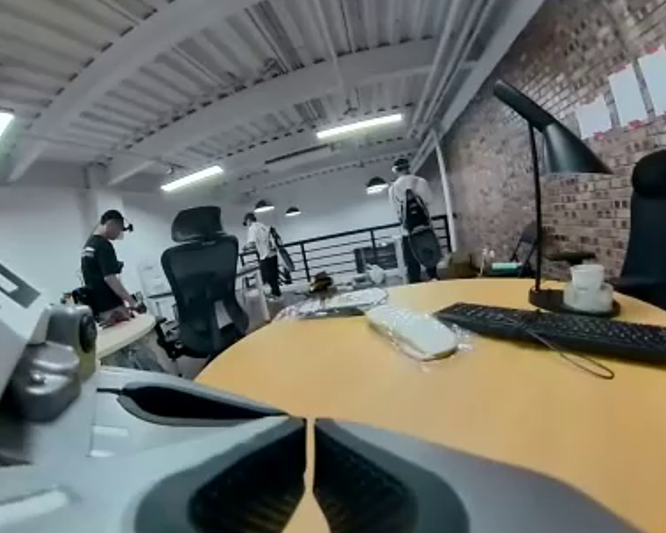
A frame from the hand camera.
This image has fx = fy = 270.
Quick sanity check: the surface at 179,387 more than 0.076 m out from the camera? (yes/no) -> Yes.
Give the depth of the surface at 507,127 relative to the camera. [m] -> 2.38 m from the camera.
How much distance separates the camera from the surface at 469,219, in m? -> Maybe 4.14 m.
Kindly provide the distance between the surface at 469,219 and the surface at 99,440. [m] -> It comes to 4.76 m.
Estimate the real-world distance between the surface at 179,387 and the surface at 398,133. [m] -> It comes to 5.57 m.
What's the distance to the surface at 507,156 from the camera position, in m? -> The camera is 2.53 m from the surface at 507,156.
What's the range from the camera to the surface at 398,133, in m? -> 4.84 m or so.
Depth estimate for the surface at 426,149, please. [m] -> 4.96 m.
